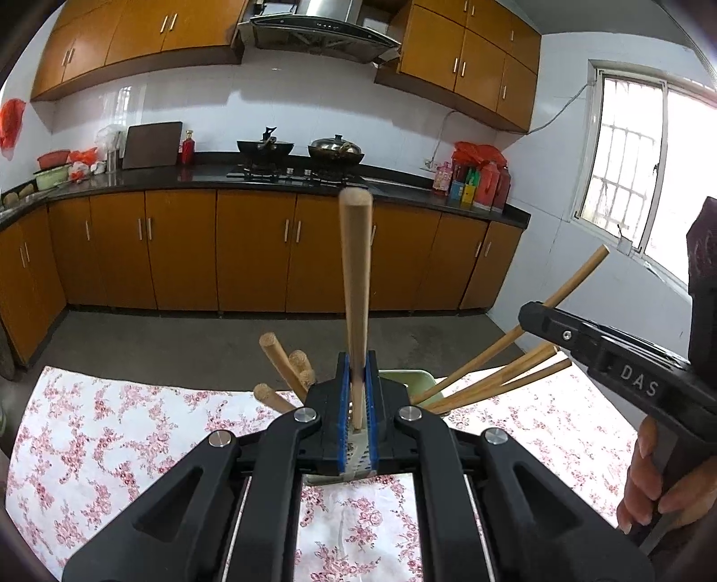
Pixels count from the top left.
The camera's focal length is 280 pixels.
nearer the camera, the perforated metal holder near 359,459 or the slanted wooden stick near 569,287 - the slanted wooden stick
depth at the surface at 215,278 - 1.31 meters
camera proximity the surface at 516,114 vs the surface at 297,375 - the surface at 297,375
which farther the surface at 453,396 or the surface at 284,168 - the surface at 284,168
